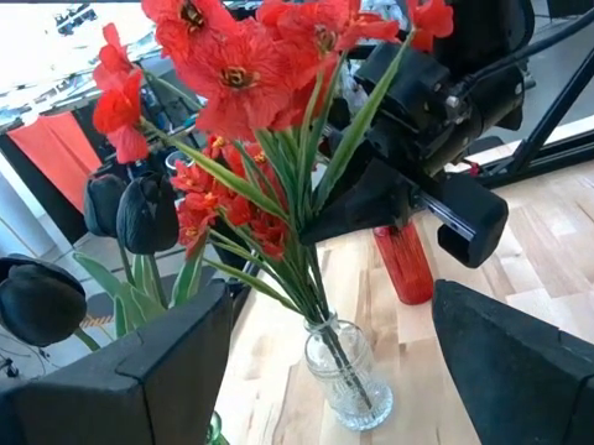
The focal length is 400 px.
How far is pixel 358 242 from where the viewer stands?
2.400 feet

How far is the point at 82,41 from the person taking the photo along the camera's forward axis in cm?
489.0

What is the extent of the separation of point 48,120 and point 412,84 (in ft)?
19.376

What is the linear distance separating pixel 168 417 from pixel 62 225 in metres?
6.283

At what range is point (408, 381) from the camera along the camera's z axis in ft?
1.396

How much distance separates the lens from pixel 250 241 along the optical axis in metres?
0.277

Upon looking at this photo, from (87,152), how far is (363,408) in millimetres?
5706

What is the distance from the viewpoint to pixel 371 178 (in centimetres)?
27.0

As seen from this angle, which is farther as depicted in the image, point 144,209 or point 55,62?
point 55,62

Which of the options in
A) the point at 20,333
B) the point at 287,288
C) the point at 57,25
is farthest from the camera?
the point at 57,25

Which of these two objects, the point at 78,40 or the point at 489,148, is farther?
the point at 78,40

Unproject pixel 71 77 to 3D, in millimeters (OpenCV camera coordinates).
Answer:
(-2815, -1813, 4982)

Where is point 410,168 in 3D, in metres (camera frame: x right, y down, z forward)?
(0.078, -0.037, 0.275)

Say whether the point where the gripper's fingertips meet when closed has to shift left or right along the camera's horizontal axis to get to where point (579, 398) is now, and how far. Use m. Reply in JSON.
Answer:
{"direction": "right", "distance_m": 0.031}

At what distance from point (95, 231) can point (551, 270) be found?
0.492 m

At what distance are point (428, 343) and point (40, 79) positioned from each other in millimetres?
5836

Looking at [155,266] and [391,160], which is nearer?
[155,266]

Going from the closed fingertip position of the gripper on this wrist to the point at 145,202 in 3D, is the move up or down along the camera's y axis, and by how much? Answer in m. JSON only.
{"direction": "up", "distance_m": 0.031}

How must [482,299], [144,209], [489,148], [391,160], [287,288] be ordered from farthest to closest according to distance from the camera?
[489,148] > [287,288] > [391,160] > [144,209] > [482,299]

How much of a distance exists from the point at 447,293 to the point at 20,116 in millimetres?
6136

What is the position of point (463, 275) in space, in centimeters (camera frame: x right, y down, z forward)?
(22.5, 7.1, 53.8)

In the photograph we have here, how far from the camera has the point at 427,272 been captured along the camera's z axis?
0.490 meters

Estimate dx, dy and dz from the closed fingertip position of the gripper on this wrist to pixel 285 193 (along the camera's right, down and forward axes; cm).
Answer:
(-1.8, -3.9, 15.1)

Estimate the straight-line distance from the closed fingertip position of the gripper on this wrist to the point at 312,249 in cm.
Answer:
20.4

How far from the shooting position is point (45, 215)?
5.405 m

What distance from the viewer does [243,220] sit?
0.890 ft

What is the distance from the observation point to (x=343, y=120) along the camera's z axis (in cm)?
31.1
